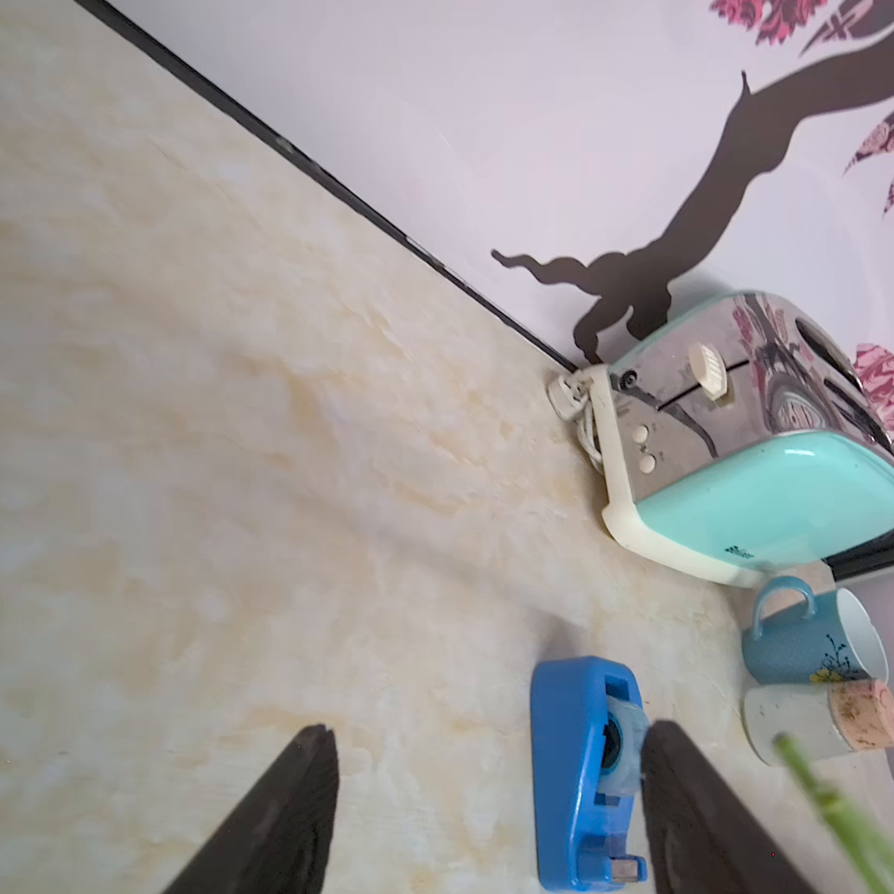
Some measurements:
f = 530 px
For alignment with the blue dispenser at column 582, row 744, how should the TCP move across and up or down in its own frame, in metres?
Move the gripper 0.057 metres right and 0.194 metres down.

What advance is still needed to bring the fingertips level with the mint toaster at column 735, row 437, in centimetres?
Still 30.0 centimetres.

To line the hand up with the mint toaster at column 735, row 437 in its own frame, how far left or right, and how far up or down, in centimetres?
The sideways and vertical offset from the gripper's axis to the mint toaster at column 735, row 437 is 18.7 centimetres right and 8.0 centimetres down.

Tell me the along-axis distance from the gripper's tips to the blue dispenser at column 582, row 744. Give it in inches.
Roughly 5.7 inches.

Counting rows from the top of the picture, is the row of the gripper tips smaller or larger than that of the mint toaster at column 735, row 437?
The row number is larger for the gripper tips.

